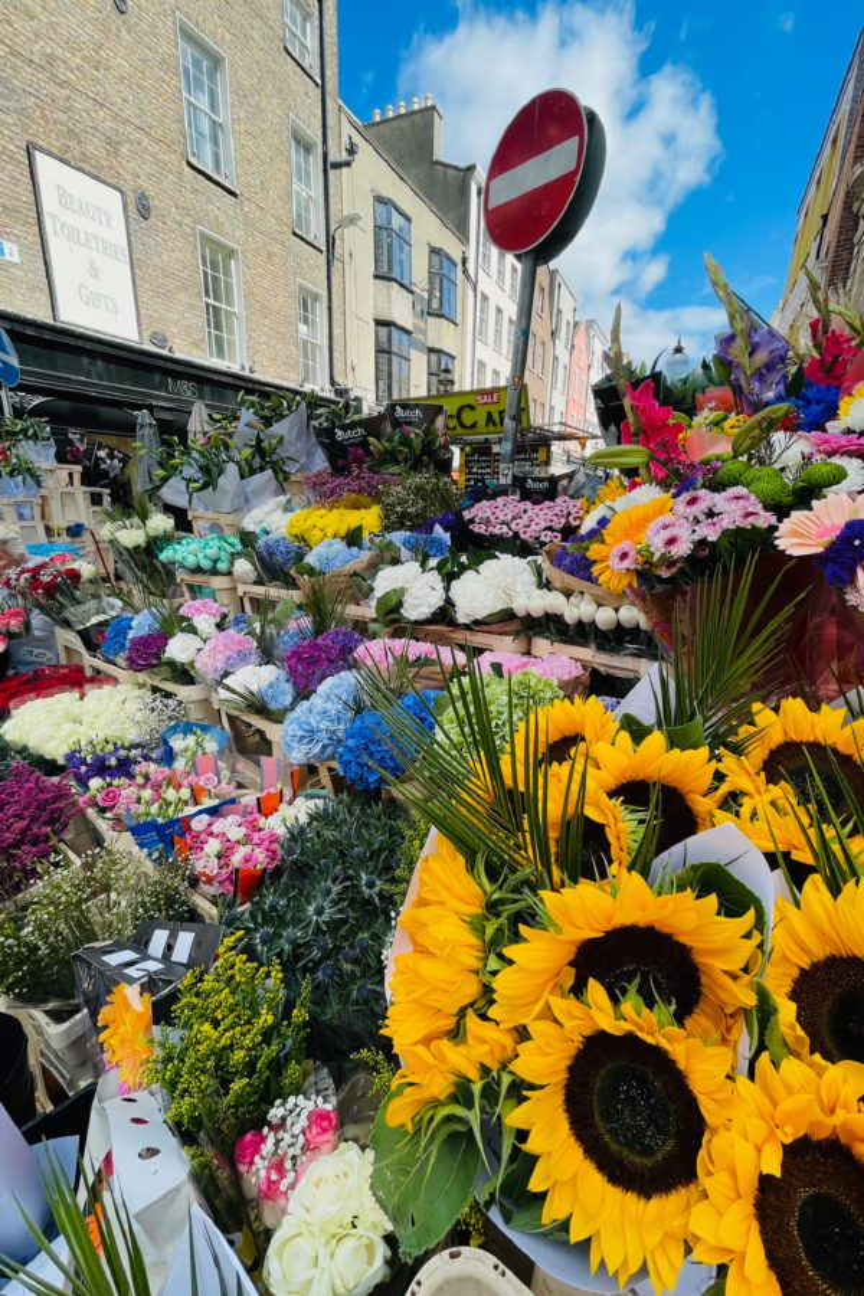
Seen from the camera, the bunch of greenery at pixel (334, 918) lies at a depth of 40.3 in.
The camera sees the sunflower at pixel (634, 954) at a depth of 19.4 in.
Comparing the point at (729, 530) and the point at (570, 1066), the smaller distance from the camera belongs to the point at (570, 1066).
